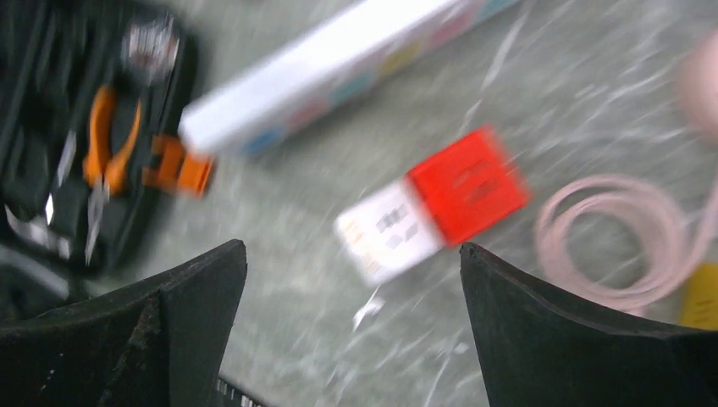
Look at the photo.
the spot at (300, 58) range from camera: 23 centimetres.
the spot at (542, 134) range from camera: 29 centimetres.
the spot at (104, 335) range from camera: 7 centimetres.
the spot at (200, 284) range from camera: 11 centimetres.
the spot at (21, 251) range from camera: 33 centimetres.
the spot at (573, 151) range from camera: 29 centimetres.
